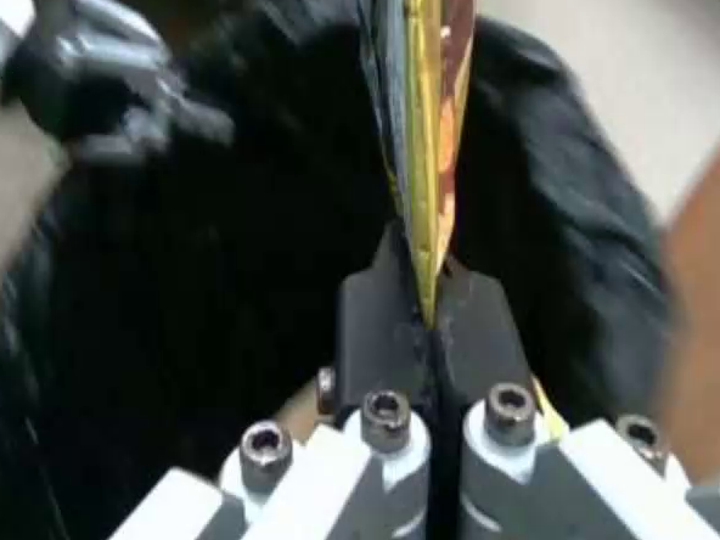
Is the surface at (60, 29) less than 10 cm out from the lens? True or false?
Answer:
false
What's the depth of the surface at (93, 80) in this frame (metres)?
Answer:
roughly 0.252 m
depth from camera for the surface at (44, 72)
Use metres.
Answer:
roughly 0.244 m
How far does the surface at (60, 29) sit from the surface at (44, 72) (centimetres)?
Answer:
roughly 1.6 cm
